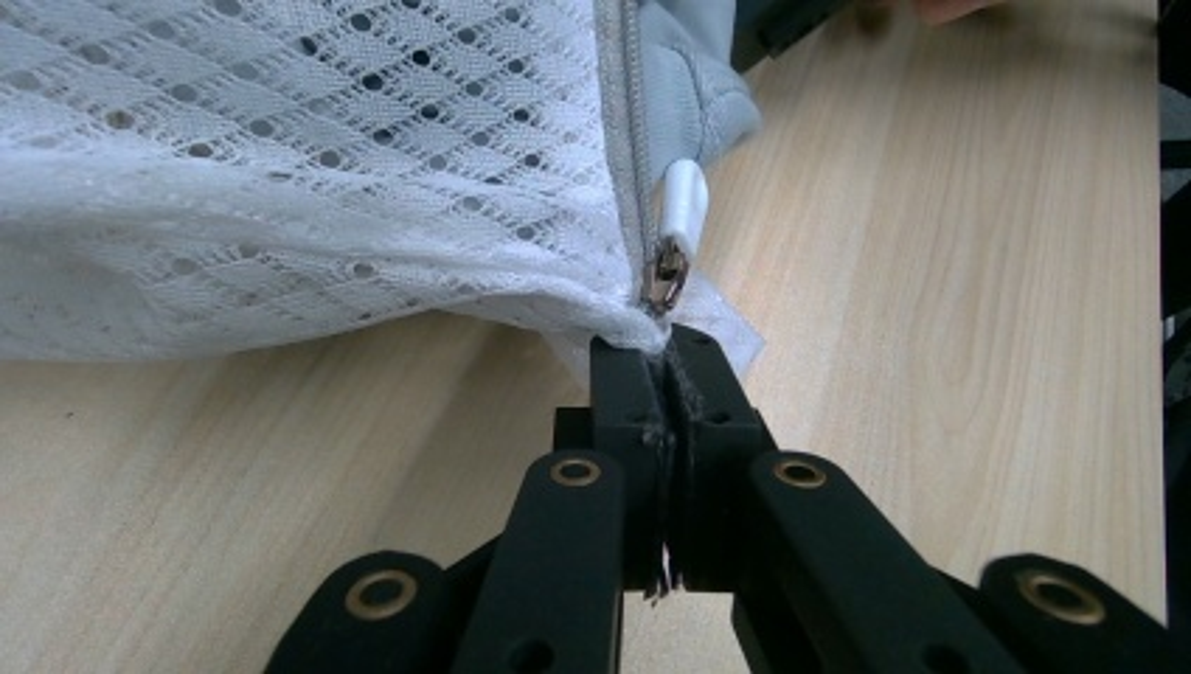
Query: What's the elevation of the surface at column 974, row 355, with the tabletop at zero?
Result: 0.0 centimeters
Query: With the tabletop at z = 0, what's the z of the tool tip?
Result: 2.2 centimeters
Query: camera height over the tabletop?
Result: 12.5 centimeters
